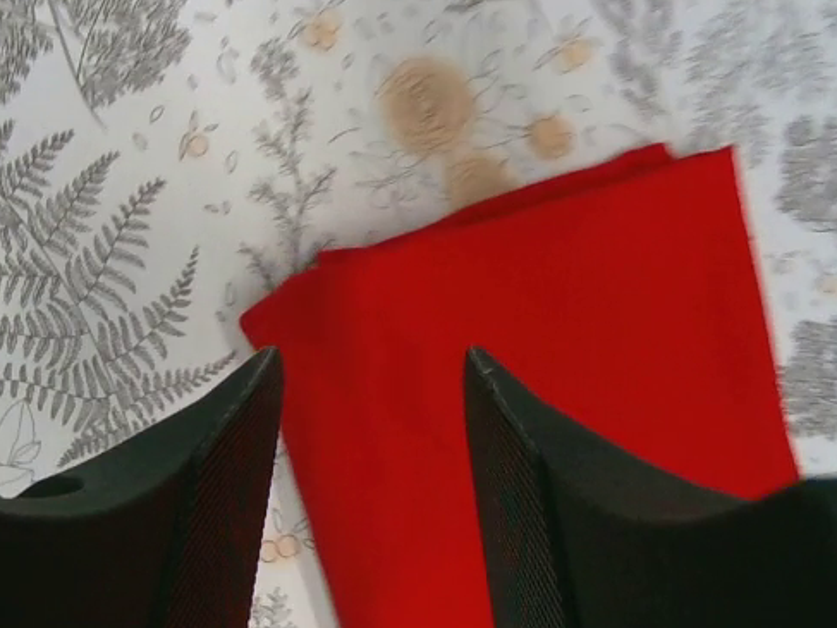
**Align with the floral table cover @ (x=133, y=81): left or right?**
Left.

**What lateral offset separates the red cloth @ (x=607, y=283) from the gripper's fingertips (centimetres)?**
9.7 centimetres to the right.

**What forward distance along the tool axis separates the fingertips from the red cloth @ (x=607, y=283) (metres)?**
0.098 metres.

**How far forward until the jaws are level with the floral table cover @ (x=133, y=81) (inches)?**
5.5 inches.

